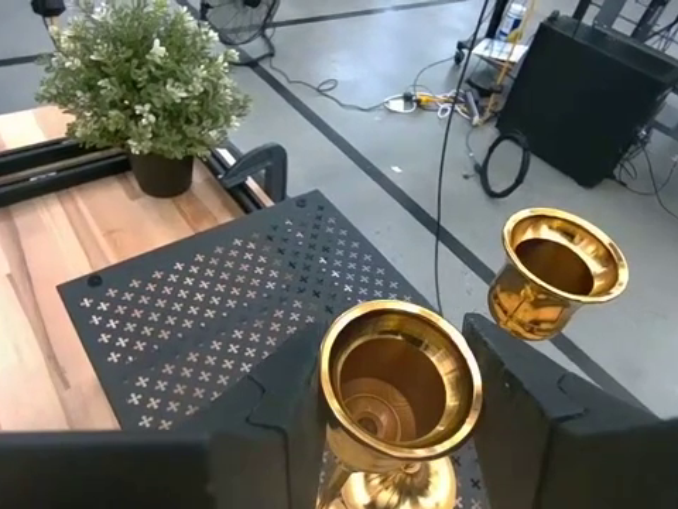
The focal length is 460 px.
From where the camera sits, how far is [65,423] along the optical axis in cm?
38.2

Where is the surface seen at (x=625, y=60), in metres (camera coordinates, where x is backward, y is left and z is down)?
(-1.860, -1.184, -0.804)

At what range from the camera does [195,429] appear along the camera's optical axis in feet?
0.188

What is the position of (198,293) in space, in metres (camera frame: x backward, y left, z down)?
(-0.325, 0.099, 0.027)

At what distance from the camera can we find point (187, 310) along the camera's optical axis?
1.031 feet

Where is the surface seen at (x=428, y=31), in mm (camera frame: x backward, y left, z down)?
(-3164, -624, -1544)

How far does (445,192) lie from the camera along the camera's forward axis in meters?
2.025

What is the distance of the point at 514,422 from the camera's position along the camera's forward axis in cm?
7.3

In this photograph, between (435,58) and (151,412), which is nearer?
(151,412)

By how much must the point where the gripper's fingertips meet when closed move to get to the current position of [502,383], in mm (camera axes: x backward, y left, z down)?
(32, -15, 3)

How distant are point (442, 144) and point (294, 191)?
2.785 ft

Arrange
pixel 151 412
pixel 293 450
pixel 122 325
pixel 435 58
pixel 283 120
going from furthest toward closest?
pixel 435 58 → pixel 283 120 → pixel 122 325 → pixel 151 412 → pixel 293 450

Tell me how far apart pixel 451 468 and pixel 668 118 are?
288.4 cm

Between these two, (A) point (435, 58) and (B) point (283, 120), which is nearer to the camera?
(B) point (283, 120)

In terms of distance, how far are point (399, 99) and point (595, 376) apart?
1681 millimetres

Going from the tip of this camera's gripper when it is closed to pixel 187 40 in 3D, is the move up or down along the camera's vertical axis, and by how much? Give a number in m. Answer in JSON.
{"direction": "up", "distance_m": 0.226}

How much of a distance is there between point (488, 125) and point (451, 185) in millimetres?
617

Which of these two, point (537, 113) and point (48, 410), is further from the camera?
point (537, 113)

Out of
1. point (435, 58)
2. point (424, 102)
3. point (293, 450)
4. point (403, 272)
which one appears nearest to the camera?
point (293, 450)

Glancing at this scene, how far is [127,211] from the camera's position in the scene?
548 mm

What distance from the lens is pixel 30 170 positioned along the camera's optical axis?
1.833 feet

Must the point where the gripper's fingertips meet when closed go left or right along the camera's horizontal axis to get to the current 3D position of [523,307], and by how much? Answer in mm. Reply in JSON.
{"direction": "right", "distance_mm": 38}

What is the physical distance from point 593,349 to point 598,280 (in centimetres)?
169.5

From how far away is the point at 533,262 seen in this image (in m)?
0.130

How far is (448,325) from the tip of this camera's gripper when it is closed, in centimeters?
1.6

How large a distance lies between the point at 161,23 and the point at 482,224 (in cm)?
167.6

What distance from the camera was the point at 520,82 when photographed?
2171mm
